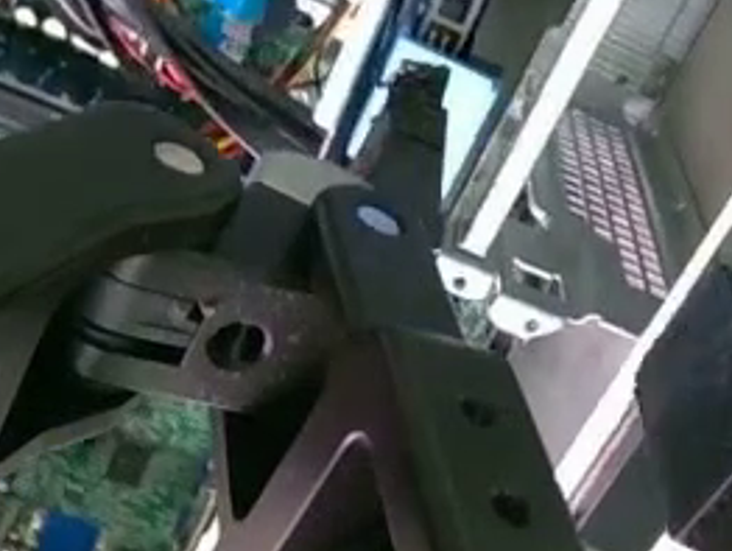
[request] i need the depth for the spot at column 400, row 43
[reply] roughly 210 millimetres
[request] Estimate, in the real 3D scene, the distance from the spot at column 585, row 191 to the spot at column 685, row 443.
[reply] roughly 163 millimetres
[request] Please tell me the depth of the spot at column 135, row 6 as seen from the camera.
[reply] roughly 298 millimetres
[request] How long would a straight line from the spot at column 135, row 6 to the spot at column 210, row 306 be?
[reply] roughly 214 millimetres
[request] What's the distance from my viewpoint to the spot at column 585, row 191?
[reply] roughly 290 millimetres
